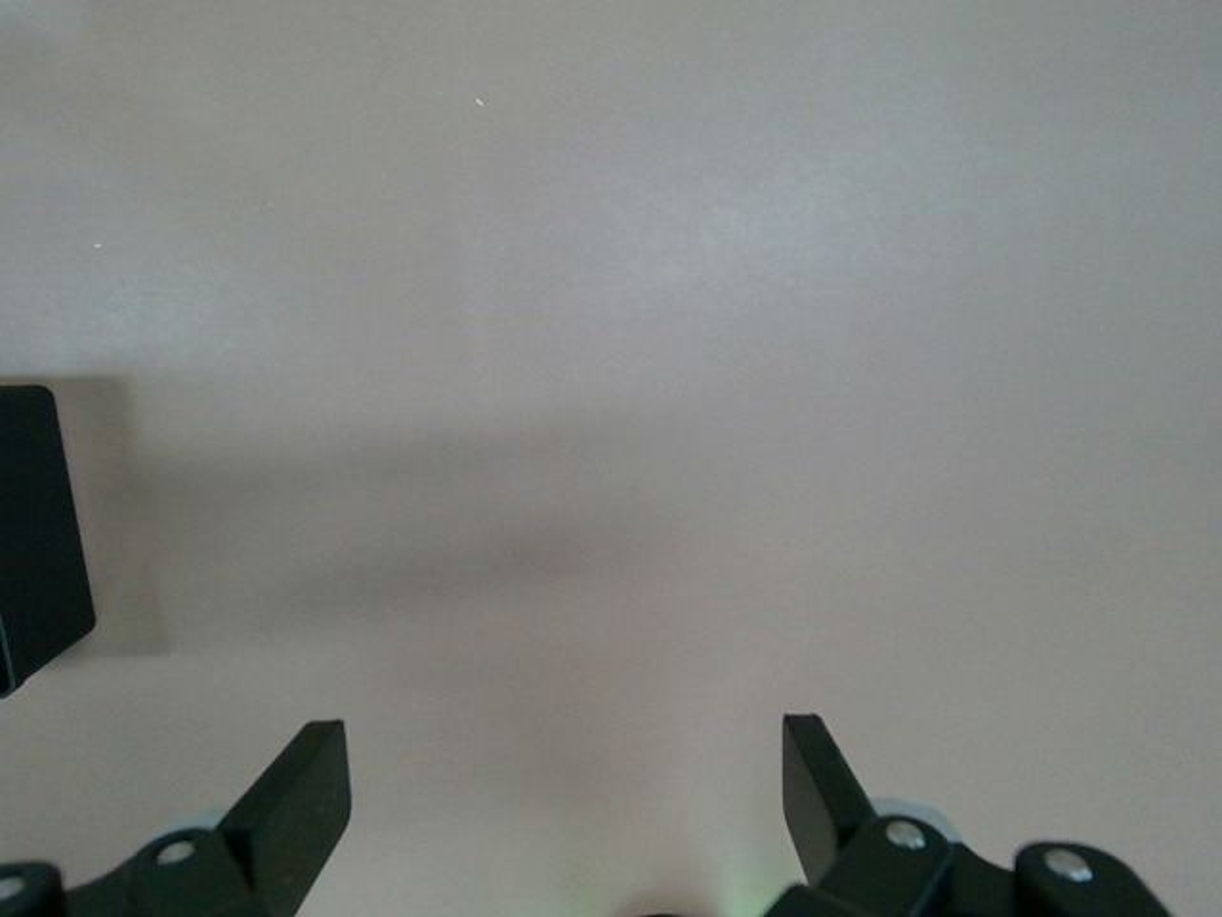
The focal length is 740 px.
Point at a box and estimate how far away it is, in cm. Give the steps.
Location: (37, 533)
Opposite edges: (47, 390), (47, 663)
Size in the image = 663 − 390 = 273 px
Actual size ≈ 22.4 cm
Distance = focal length × actual size / size in the image = 740 × 22.4 / 273 = 60.7 cm
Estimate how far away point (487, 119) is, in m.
0.568
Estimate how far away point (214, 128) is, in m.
0.577
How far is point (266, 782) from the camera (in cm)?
12.3
